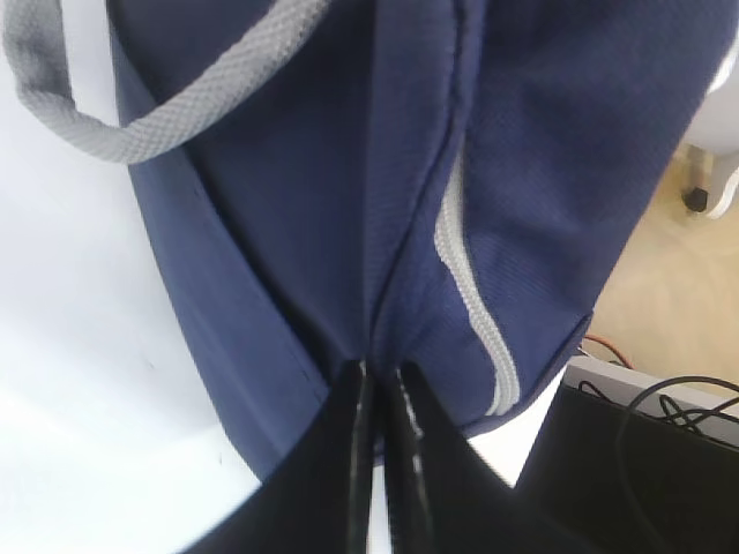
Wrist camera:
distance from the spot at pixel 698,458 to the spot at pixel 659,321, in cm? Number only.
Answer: 69.8
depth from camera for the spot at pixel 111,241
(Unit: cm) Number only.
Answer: 28.3
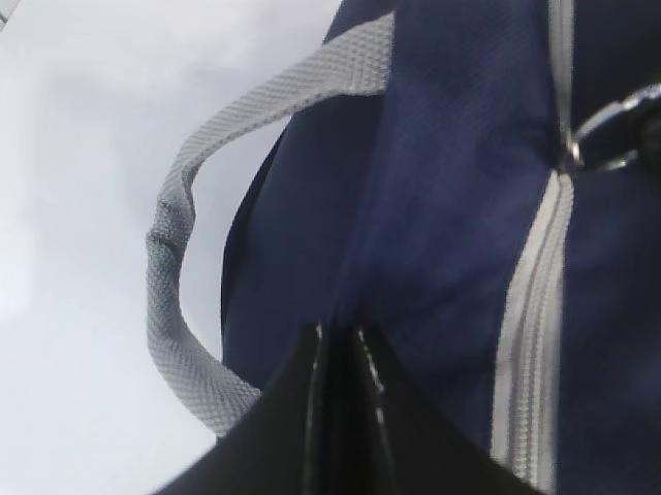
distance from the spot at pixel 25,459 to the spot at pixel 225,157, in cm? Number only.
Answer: 21.1
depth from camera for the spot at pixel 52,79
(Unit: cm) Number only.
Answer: 34.5
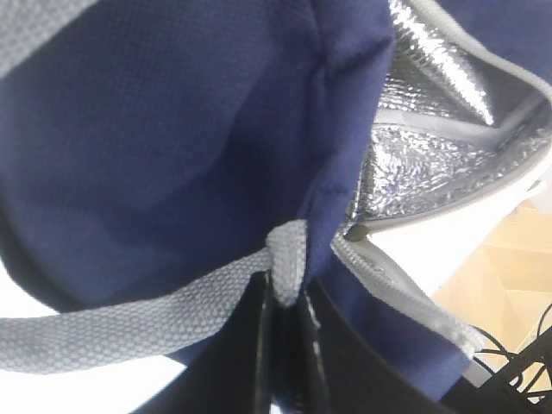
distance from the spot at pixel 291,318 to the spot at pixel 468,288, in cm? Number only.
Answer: 124.2
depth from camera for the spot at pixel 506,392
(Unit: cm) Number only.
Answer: 56.6
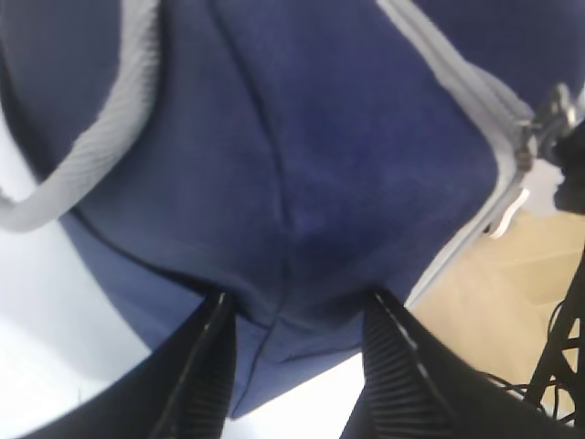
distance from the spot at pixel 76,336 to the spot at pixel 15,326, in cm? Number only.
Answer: 3.2
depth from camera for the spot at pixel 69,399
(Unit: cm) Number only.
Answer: 25.6
